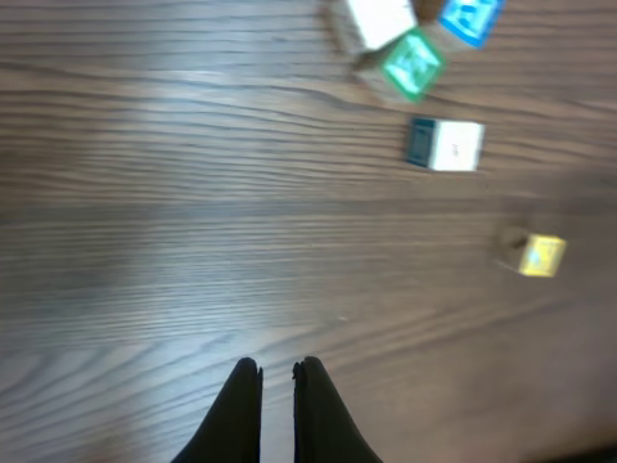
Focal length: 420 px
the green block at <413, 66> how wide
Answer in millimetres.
Around 31 mm.
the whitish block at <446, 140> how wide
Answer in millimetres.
Around 30 mm.
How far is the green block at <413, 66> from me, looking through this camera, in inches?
Around 8.9 in.
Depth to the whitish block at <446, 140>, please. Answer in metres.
Around 0.249 m.
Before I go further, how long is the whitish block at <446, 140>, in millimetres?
Around 42 mm.
